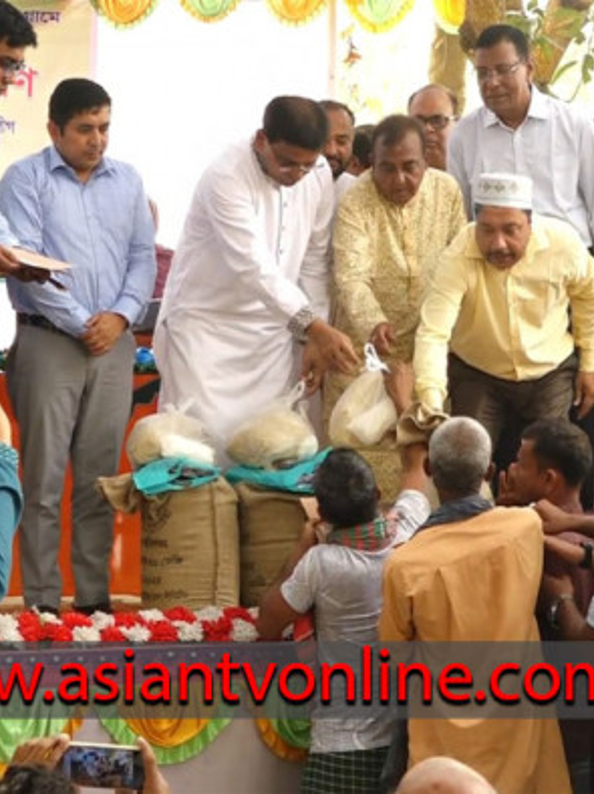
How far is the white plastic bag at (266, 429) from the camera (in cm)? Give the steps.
Edges: (227, 458), (306, 401)
Actual size ≈ 33.2 cm
Size in pixels = √((306 − 227)² + (458 − 401)²) = 97 px
Focal length ≈ 1950 px
Distance from the camera = focal length × actual size ÷ size in pixels = 1950 × 33.2 ÷ 97 = 667.4 cm
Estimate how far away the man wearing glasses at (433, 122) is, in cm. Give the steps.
Edges: (445, 86), (428, 165)
Actual size ≈ 30.8 cm
Size in pixels = √((445 − 428)² + (165 − 86)²) = 81 px
Distance from the camera = focal length × actual size ÷ size in pixels = 1950 × 30.8 ÷ 81 = 741.5 cm
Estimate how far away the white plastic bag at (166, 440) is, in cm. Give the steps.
Edges: (126, 452), (216, 449)
Actual size ≈ 29.6 cm
Size in pixels = √((216 − 126)² + (452 − 449)²) = 90 px
Distance from the camera = focal length × actual size ÷ size in pixels = 1950 × 29.6 ÷ 90 = 641.3 cm
